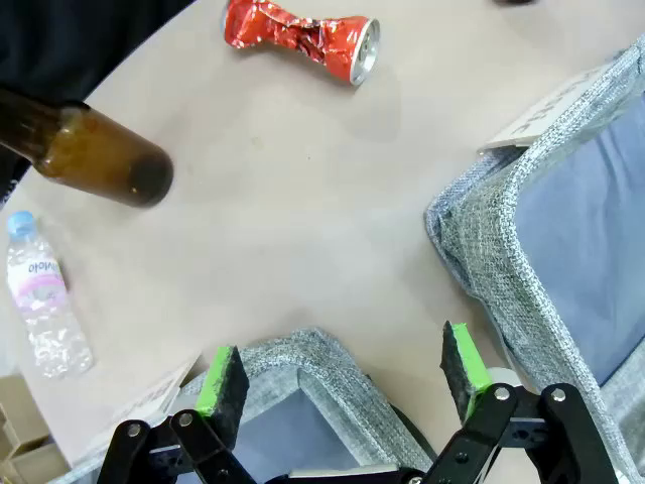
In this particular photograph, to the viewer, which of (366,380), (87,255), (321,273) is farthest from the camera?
(87,255)

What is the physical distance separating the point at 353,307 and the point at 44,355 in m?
0.31

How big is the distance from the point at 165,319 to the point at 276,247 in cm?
10.8

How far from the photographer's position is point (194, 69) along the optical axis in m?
0.29

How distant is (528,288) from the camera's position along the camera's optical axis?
0.397 ft

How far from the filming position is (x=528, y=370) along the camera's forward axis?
0.17 metres

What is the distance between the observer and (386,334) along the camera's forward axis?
0.24m

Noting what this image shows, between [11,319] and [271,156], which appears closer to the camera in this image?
[271,156]

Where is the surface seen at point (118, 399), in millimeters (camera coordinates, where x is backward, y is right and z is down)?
(-270, -182, 135)

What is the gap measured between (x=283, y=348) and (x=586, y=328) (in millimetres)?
208

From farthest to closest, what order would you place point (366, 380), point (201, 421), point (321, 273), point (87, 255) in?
point (87, 255) > point (321, 273) > point (366, 380) > point (201, 421)

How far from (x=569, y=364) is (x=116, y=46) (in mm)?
458

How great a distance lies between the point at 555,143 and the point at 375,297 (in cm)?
15.6

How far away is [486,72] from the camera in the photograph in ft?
0.81

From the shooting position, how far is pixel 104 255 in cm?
28.4

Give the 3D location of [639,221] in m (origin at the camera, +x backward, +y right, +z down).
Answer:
(-0.208, 0.247, -0.021)

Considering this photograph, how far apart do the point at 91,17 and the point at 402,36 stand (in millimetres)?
306

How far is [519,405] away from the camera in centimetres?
8.7

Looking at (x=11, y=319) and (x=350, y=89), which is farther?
(x=11, y=319)

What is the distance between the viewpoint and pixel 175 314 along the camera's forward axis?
0.877ft

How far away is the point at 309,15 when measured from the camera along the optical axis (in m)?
0.28

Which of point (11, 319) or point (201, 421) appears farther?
point (11, 319)

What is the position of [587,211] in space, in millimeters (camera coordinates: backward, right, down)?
(-217, 192, -26)
